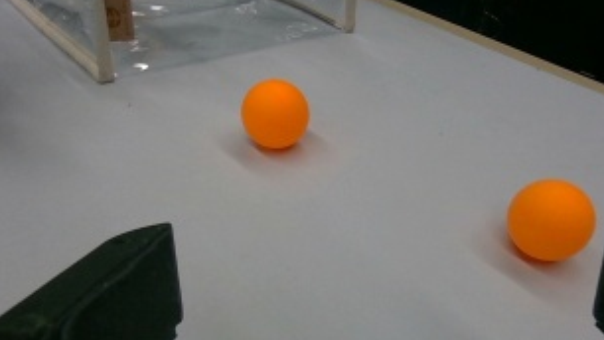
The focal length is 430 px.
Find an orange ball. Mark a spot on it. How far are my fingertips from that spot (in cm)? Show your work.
Where the fingertips would meet: at (384, 237), depth ≈ 11.2 cm
Orange ball: at (549, 208), depth ≈ 19.7 cm
Ahead = object depth - fingertip depth = 19.7 - 11.2 = 8.5 cm
Right of the fingertips ≈ 8.3 cm
Down from the fingertips ≈ -0.8 cm
Straight-line distance = √(ahead² + right² + down²) = √(8.5² + 8.3² + (-0.8)²) = 11.9 cm
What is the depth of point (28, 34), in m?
0.344
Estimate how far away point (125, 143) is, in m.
0.253
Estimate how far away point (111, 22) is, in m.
0.285
